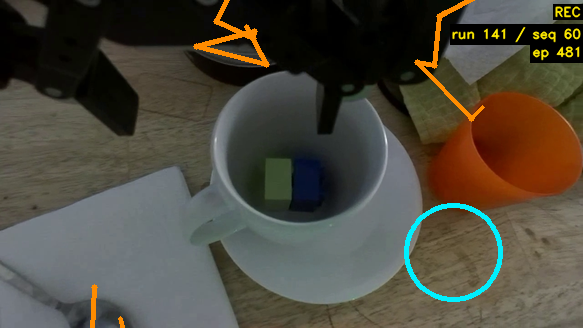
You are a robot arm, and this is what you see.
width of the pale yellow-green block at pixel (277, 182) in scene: 19 millimetres
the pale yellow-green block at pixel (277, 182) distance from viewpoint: 237 millimetres
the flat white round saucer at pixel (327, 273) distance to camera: 247 millimetres
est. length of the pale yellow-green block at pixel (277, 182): 38 millimetres
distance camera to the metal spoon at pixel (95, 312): 224 millimetres
